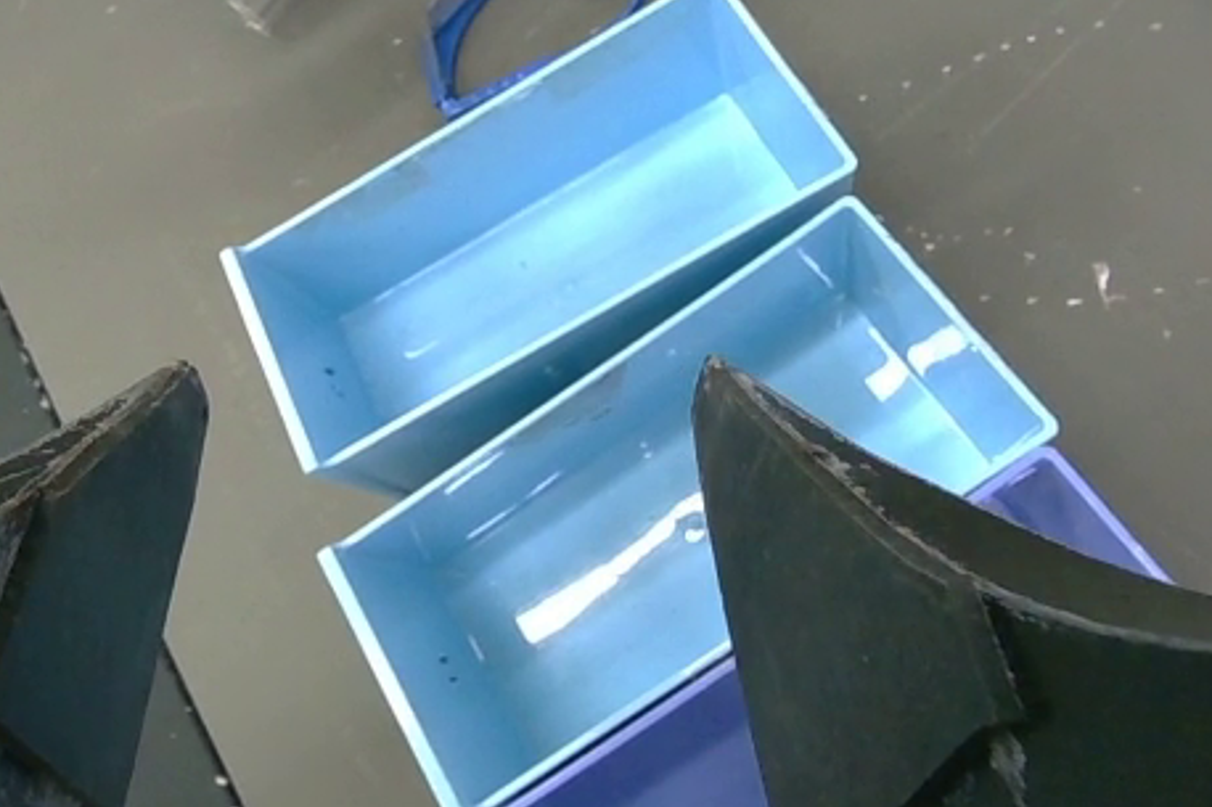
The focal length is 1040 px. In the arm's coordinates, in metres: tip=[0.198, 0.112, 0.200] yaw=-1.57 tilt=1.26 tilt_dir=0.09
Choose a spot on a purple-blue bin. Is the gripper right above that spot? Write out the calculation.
Purple-blue bin: at (665, 803)
Where the gripper would land: (616, 536)
Offset right in the picture ≈ 0.010 m
Offset up in the picture ≈ -0.074 m
Picture right, in the arm's axes = (cos(yaw), sin(yaw)) = (cos(-1.57), sin(-1.57)) = (0.001, -1.000)
Picture up, in the arm's axes = (-sin(yaw), cos(yaw)) = (1.000, 0.001)
Move = offset right · picture right + offset up · picture up = 0.010 · (0.001, -1.000) + (-0.074) · (1.000, 0.001) = (-0.074, -0.010) m
Goal = tip + move = (0.198, 0.112) + (-0.074, -0.010) = (0.124, 0.102) m
Length of the move = √((-0.074)² + (-0.010)²) = 0.075 m
Lined up (within 0.02 m)? 0.075 ≥ 0.02, so no
